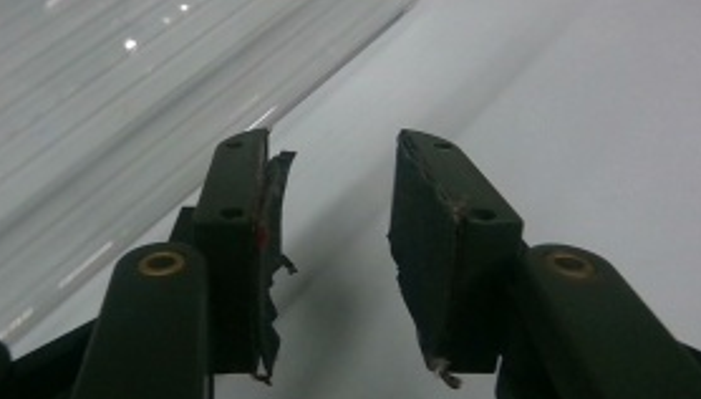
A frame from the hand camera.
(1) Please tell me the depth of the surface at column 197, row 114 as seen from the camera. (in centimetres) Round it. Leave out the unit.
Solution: 15
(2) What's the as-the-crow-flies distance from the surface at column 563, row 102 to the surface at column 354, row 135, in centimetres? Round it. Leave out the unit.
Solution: 6
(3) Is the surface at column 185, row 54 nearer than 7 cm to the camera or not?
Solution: nope
